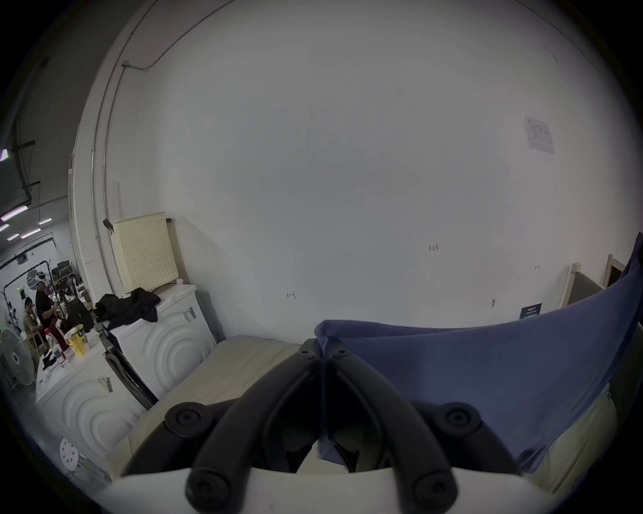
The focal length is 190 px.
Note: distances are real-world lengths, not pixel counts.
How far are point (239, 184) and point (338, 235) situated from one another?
1.741ft

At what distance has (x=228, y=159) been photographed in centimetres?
78.8

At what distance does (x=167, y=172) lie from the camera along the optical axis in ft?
3.067

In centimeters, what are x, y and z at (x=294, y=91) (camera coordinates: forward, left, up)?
(61.1, 11.7, 71.6)

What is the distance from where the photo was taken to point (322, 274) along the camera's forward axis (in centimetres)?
82.8

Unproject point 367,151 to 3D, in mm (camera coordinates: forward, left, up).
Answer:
(626, -172, 398)

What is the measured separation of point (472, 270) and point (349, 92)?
2.888ft

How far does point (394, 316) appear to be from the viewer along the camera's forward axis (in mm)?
787

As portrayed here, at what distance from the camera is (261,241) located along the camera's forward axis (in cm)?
86.6

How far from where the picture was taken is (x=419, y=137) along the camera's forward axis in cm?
55.4

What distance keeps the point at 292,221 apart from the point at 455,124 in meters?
0.787

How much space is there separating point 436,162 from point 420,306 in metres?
0.593

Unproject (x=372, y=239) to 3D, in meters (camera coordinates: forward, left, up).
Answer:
(0.722, -0.196, 0.073)

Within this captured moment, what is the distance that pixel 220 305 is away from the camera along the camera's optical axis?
110.0 cm

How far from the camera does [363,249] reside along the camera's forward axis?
74.4cm

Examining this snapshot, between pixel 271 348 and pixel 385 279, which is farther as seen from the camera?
pixel 271 348

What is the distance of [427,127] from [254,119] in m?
0.739

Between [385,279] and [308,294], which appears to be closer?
[385,279]

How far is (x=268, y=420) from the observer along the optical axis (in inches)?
1.76

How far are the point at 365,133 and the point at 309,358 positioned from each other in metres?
0.753

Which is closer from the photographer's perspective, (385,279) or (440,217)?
(440,217)
